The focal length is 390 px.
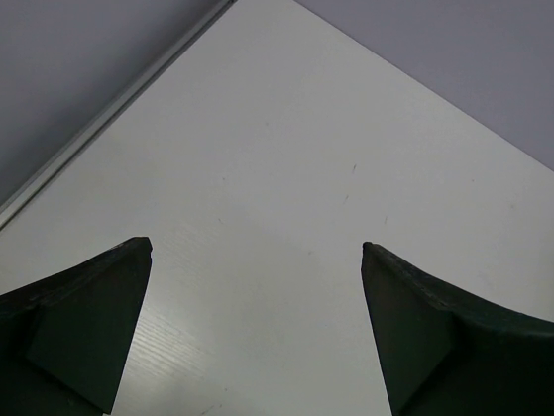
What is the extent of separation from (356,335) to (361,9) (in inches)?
20.76

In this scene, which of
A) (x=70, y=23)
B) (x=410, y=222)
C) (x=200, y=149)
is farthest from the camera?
(x=410, y=222)

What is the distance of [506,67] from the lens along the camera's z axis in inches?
24.82

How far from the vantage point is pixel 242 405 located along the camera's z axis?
38.4 cm

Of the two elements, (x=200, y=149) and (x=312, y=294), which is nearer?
(x=312, y=294)

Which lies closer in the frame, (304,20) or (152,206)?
(152,206)

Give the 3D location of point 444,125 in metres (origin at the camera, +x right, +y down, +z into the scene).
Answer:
(0.290, -0.143, 0.676)

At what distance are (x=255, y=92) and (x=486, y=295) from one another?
435 millimetres

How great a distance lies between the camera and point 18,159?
42.0 cm

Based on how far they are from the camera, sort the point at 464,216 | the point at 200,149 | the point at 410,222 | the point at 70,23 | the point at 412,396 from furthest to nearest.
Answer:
the point at 464,216
the point at 410,222
the point at 200,149
the point at 70,23
the point at 412,396

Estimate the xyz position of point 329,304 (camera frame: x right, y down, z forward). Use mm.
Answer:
(62, 114, 461)

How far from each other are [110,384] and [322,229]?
403 mm

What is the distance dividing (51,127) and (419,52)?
58.4cm

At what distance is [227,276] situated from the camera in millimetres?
433

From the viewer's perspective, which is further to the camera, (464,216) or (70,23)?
(464,216)

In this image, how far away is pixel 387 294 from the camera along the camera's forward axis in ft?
0.384

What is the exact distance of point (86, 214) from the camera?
0.410 m

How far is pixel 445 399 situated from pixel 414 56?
0.704 m

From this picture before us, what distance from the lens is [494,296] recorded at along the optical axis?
1.804 feet

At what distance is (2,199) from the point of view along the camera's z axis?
0.409m

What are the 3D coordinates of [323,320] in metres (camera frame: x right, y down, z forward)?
(0.054, 0.130, 0.450)

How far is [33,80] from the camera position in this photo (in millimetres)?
388

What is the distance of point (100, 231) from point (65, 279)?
33.7cm
